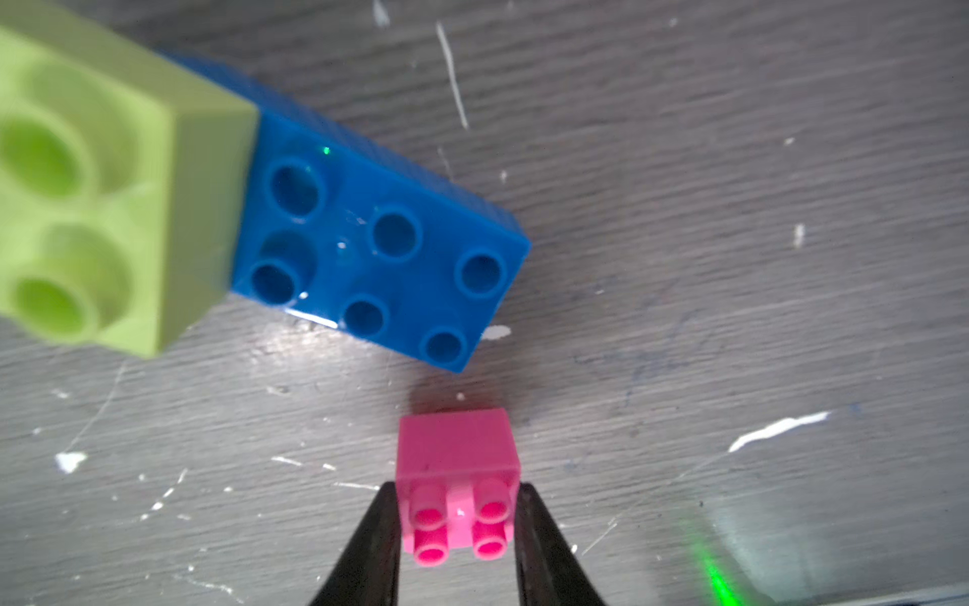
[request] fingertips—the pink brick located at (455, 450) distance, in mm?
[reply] About 14 mm from the pink brick located at (455, 450).
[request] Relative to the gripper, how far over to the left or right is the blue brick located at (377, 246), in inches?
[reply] My estimate is 0.6 in left.
